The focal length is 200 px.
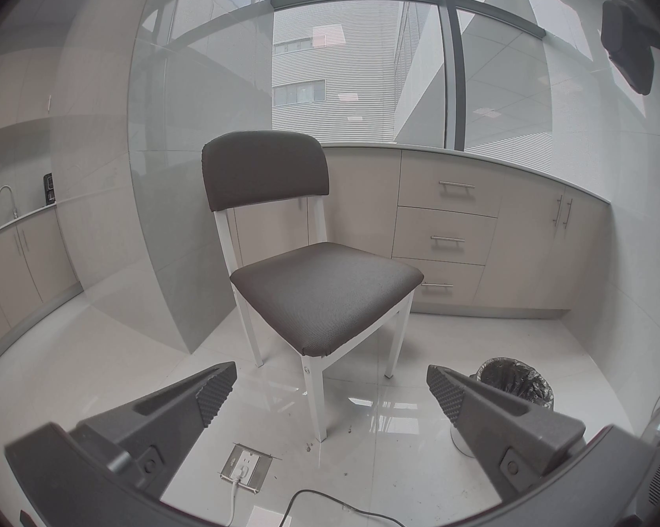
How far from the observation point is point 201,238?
2.540 feet

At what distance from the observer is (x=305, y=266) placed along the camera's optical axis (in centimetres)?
50.9

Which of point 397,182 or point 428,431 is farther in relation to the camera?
point 397,182

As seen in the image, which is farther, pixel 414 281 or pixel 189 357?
pixel 189 357

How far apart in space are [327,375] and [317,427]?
0.912 ft

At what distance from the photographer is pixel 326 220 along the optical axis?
2.835 ft

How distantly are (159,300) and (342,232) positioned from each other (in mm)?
789

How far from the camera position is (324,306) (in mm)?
355

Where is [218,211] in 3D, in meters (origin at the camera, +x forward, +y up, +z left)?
(0.461, 0.132, 0.278)

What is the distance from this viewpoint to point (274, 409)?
1.830 ft

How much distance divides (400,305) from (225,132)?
1.04 metres

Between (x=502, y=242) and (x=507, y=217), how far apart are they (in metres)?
0.11

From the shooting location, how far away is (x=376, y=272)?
471mm

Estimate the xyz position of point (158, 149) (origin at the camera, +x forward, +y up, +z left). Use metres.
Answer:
(0.491, 0.382, 0.570)

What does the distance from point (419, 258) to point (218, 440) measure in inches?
39.49

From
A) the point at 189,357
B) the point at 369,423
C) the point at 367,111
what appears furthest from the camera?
the point at 367,111

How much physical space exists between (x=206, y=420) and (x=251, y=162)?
54.1 cm

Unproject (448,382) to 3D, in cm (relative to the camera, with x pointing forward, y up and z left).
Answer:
(7.3, -5.2, -5.2)

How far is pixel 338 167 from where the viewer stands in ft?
2.50

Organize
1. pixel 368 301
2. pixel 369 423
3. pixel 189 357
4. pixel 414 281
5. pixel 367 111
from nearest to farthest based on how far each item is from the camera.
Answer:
pixel 368 301 → pixel 414 281 → pixel 369 423 → pixel 189 357 → pixel 367 111

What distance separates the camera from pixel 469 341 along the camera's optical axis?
2.680ft

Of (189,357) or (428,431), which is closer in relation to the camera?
(428,431)

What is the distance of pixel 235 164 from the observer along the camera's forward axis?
0.44 m
